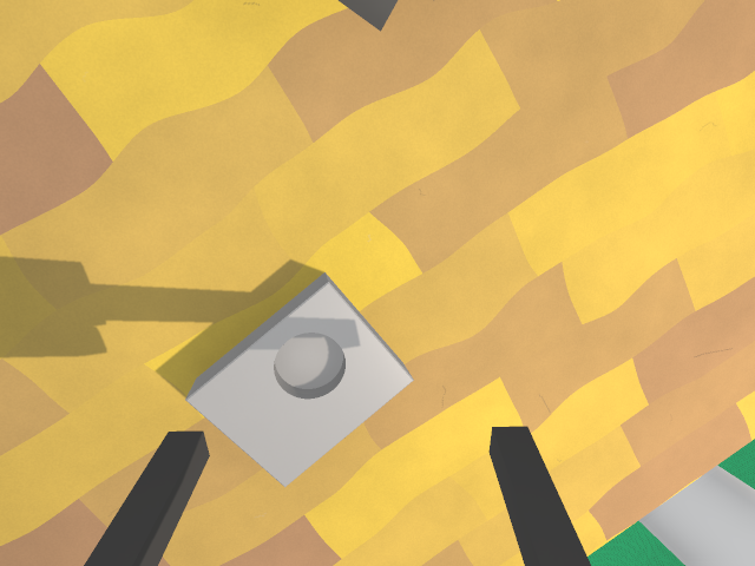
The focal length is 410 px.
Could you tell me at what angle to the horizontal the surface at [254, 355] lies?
1 deg
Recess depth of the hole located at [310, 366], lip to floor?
0.8 centimetres
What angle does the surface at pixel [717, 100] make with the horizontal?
0 deg
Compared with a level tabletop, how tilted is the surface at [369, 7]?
90 deg
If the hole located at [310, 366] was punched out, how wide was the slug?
2.6 centimetres
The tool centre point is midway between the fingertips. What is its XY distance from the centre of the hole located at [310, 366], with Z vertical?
1.0 centimetres
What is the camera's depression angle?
73 deg
